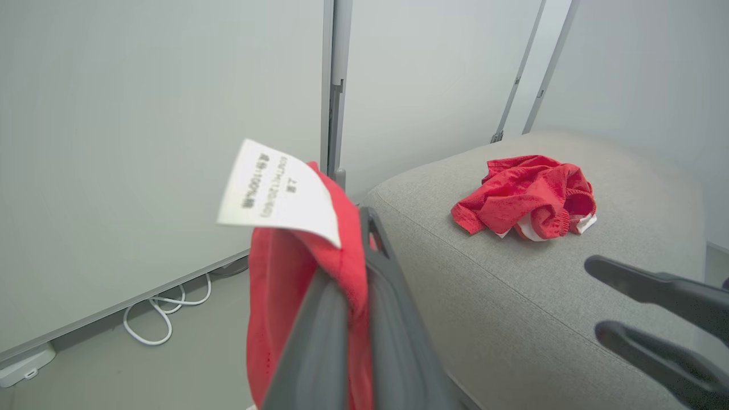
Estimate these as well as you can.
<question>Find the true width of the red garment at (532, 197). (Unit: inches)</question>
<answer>Around 8 inches.</answer>
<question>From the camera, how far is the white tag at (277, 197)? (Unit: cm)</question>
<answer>Around 7 centimeters.</answer>
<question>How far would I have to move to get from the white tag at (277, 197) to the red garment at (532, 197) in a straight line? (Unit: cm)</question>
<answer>Around 40 centimeters.</answer>
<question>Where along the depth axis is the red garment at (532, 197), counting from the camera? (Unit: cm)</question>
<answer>Around 38 centimeters.</answer>
